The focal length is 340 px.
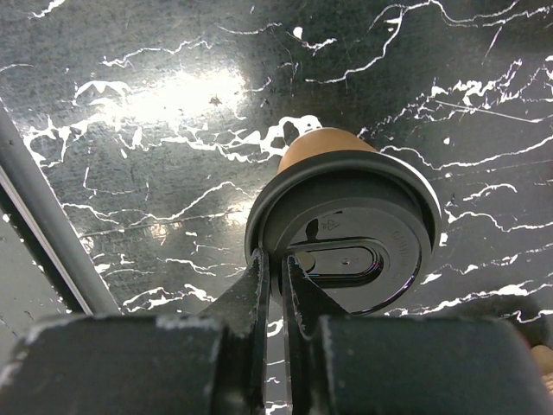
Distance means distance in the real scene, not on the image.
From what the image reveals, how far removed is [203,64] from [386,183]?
0.140m

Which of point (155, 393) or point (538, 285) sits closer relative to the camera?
point (155, 393)

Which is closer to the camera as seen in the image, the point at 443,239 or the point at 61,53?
the point at 61,53

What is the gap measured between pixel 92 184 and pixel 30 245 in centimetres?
8.6

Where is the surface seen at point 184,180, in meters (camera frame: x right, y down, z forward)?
(-0.070, -0.023, 0.248)

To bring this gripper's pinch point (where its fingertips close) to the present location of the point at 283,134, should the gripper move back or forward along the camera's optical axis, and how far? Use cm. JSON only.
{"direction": "forward", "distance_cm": 8.3}

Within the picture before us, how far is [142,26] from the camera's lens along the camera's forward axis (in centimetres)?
19.9

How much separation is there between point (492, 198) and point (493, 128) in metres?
0.057

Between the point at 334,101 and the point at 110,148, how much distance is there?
0.158m

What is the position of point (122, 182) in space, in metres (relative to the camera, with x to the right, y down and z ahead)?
(-0.116, -0.021, 0.248)

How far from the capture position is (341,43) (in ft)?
0.675

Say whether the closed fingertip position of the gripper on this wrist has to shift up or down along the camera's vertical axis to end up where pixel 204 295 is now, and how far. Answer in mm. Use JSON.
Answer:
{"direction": "down", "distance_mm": 56}

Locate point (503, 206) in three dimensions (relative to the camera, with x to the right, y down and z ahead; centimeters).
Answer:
(17.6, -0.4, 26.4)

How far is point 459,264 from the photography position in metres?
0.291

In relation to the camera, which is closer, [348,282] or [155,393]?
[155,393]

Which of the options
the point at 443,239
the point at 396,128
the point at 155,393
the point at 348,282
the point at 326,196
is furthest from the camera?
the point at 443,239

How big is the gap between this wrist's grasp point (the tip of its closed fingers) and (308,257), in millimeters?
14

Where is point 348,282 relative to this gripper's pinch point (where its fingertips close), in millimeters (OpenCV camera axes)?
(34, 14, 11)

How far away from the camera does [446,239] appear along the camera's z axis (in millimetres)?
277

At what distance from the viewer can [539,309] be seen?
0.319m

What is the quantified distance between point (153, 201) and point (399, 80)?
193 millimetres

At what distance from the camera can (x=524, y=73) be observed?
0.216m

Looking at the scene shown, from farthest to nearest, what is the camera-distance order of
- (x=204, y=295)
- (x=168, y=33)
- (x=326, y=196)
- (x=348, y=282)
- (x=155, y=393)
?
(x=204, y=295) > (x=168, y=33) > (x=348, y=282) > (x=326, y=196) > (x=155, y=393)

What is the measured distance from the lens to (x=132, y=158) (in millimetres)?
239

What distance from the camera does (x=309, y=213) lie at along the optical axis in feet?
0.444

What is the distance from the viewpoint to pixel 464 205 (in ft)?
0.861

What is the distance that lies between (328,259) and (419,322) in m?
0.118
